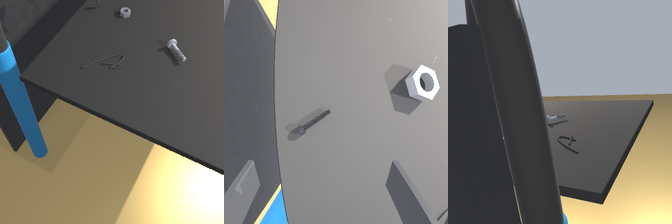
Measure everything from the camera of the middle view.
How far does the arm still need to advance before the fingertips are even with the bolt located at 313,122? 79 millimetres.
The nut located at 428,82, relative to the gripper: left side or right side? Right.
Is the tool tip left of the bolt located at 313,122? Nope.
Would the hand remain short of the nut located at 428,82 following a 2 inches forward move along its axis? Yep.
